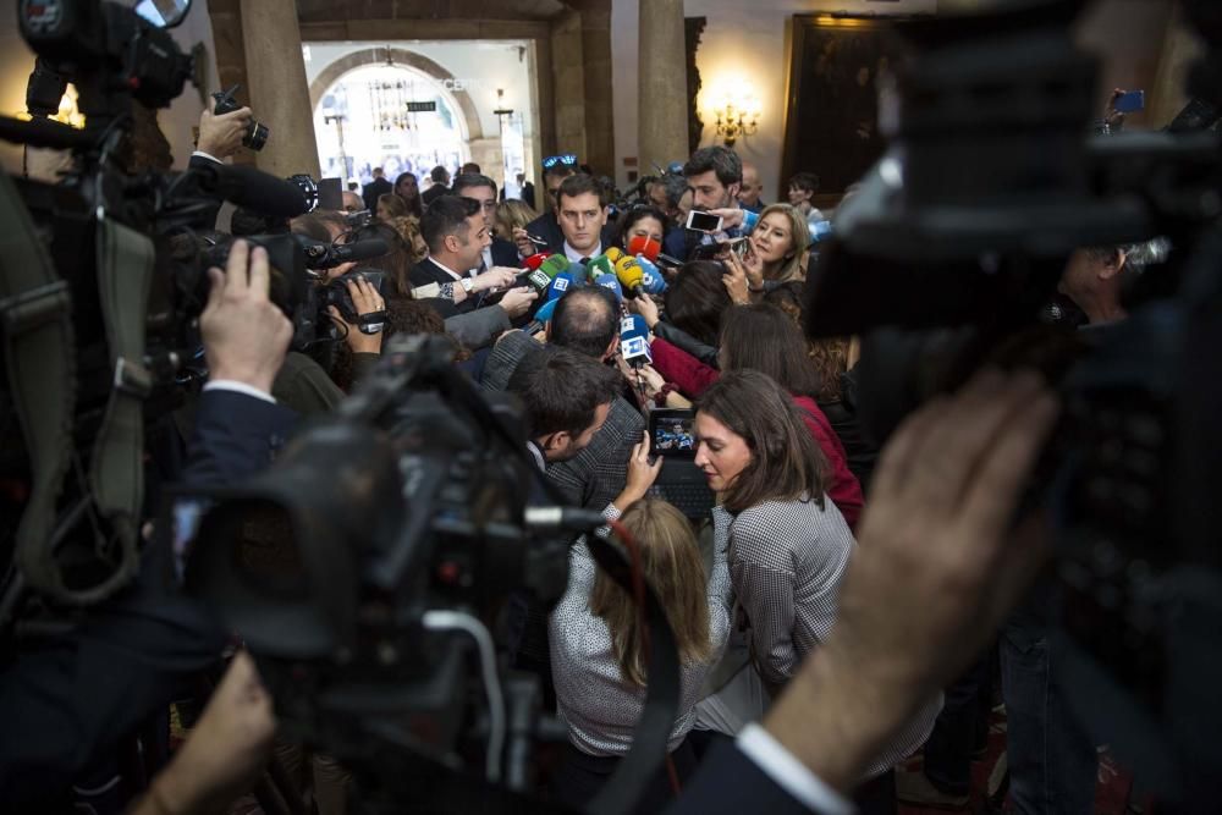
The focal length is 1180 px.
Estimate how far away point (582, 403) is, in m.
3.315
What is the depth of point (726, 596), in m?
3.130
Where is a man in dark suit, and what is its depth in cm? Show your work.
Pixel: (622, 423)
Opposite edges: (561, 298), (605, 506)
Apparent size = √((605 - 561)² + (506 - 298)²) = 213 px
Real size ≈ 66.3 cm
Distance from the camera = focal length · real size / apparent size = 1180 · 66.3 / 213 = 367.3 cm
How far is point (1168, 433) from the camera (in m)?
2.036
